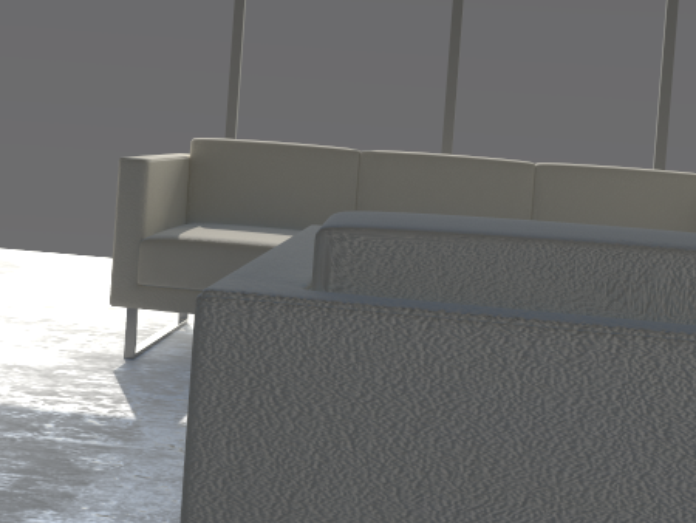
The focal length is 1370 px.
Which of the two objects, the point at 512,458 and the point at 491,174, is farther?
the point at 491,174

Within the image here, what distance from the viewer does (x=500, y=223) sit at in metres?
1.22

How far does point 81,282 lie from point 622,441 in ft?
15.6

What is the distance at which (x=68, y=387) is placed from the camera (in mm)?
3564

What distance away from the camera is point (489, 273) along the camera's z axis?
1.16 meters

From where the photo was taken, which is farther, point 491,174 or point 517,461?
point 491,174

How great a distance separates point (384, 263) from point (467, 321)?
0.10 m

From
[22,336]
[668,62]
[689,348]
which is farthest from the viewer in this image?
[668,62]

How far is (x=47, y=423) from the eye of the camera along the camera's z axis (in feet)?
10.4

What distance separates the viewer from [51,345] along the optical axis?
4146mm

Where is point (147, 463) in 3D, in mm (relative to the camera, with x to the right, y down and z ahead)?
(-420, 421, 2880)

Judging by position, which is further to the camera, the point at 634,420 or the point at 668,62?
the point at 668,62

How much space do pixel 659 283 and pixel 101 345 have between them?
324cm

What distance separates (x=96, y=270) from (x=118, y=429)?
10.00 ft

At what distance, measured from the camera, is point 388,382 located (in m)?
1.11

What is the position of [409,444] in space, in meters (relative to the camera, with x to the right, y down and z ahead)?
(0.05, 0.15, 1.12)

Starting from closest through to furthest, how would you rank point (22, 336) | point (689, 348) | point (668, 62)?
1. point (689, 348)
2. point (22, 336)
3. point (668, 62)

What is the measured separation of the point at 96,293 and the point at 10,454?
8.36ft

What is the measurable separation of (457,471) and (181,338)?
11.2 ft

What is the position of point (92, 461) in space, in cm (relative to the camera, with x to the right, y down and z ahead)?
(-53, 42, 285)

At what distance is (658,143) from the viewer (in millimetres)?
6319

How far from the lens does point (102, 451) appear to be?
295cm

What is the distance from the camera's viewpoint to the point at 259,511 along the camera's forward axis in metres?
1.13
